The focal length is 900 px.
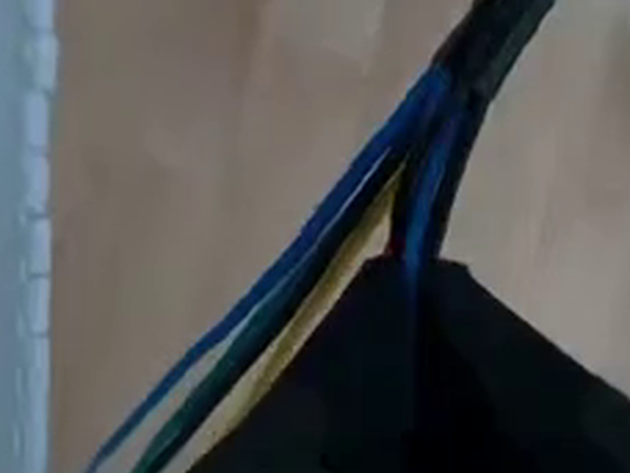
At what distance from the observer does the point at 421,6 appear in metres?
0.308

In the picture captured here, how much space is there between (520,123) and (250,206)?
11.4 centimetres

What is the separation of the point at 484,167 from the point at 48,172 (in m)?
0.156

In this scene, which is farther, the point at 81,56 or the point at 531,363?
the point at 81,56

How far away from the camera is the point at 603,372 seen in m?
0.358

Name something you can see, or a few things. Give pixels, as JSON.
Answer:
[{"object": "cables", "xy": [460, 109]}]

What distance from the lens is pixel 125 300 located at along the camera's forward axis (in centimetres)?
26.5

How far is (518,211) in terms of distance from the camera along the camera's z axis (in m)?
0.334

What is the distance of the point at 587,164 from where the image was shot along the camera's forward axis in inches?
13.70

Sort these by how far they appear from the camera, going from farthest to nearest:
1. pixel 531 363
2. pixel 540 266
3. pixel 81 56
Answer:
1. pixel 540 266
2. pixel 81 56
3. pixel 531 363

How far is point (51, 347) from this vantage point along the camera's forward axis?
25.4 cm

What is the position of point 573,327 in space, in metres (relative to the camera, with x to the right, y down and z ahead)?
(0.099, 0.034, 0.349)

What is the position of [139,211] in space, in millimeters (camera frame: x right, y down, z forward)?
(-51, -8, 264)

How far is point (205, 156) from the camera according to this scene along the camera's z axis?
27.4 cm

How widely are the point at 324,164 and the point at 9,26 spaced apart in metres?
0.107

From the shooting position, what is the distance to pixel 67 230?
25.5 cm

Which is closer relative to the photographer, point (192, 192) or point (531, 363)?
point (531, 363)

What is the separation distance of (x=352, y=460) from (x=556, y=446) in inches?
0.56
